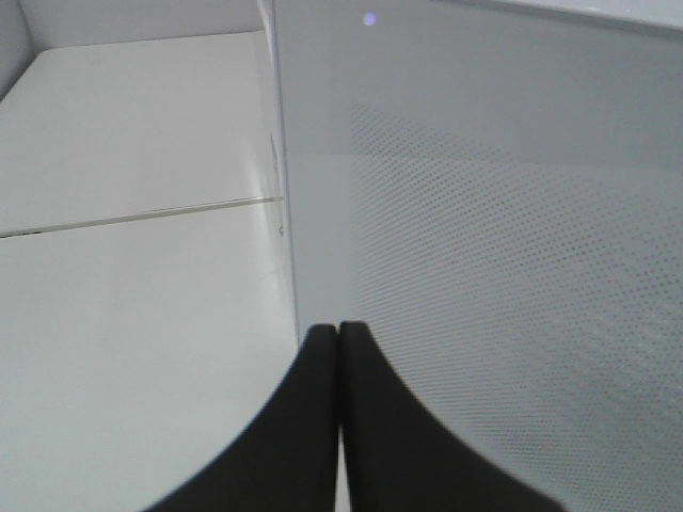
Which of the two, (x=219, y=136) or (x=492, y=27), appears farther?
(x=219, y=136)

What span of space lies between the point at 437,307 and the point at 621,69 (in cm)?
12.1

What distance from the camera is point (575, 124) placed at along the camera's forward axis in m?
0.15

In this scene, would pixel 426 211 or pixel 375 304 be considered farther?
pixel 375 304

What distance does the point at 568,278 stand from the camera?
176 millimetres

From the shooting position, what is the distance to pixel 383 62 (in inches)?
7.21

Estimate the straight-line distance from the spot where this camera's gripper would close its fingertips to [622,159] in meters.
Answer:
0.10

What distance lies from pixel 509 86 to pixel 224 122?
0.59 m

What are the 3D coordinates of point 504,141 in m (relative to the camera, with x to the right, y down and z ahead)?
(0.052, -0.029, 0.168)

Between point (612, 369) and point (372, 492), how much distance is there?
0.15 metres

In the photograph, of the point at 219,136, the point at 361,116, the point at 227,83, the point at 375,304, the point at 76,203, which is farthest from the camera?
the point at 227,83

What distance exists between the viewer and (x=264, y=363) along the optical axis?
0.37 m

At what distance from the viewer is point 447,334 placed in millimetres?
229

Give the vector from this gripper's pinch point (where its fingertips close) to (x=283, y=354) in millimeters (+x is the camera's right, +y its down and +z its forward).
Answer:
(-40, 55, 254)

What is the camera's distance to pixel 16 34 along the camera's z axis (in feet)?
2.71

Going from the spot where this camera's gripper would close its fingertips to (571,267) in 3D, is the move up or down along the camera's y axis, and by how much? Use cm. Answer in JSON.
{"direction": "up", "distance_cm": 2.0}

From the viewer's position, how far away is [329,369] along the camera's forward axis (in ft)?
0.31

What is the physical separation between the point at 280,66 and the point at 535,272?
12.9 cm

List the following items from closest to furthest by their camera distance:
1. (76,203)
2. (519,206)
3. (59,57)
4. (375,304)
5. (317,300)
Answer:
(519,206) < (375,304) < (317,300) < (76,203) < (59,57)

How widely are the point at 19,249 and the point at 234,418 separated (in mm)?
309

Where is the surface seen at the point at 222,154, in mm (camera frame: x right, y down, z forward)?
(-139, -93, 628)

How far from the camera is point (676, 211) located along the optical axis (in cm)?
14.4

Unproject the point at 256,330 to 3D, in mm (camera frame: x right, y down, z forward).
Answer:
(-62, 73, 396)

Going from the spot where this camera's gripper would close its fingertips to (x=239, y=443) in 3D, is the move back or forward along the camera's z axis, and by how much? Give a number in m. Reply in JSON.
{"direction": "back", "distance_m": 0.046}

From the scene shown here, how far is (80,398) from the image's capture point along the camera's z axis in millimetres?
355

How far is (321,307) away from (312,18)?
0.15m

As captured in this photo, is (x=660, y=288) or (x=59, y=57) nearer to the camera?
(x=660, y=288)
